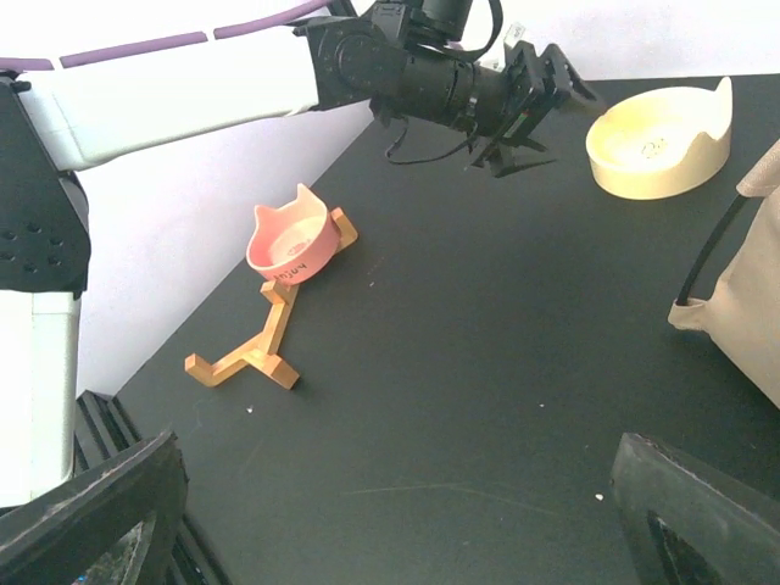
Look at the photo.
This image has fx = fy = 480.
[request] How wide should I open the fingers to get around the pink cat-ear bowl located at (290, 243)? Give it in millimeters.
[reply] about 129 millimeters
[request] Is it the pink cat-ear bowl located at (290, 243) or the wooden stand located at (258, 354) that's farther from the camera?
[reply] the pink cat-ear bowl
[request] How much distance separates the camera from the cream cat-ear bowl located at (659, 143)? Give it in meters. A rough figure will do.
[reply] about 0.49 meters
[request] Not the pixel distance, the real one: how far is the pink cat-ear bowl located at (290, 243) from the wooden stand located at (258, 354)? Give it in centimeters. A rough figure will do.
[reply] about 18 centimeters
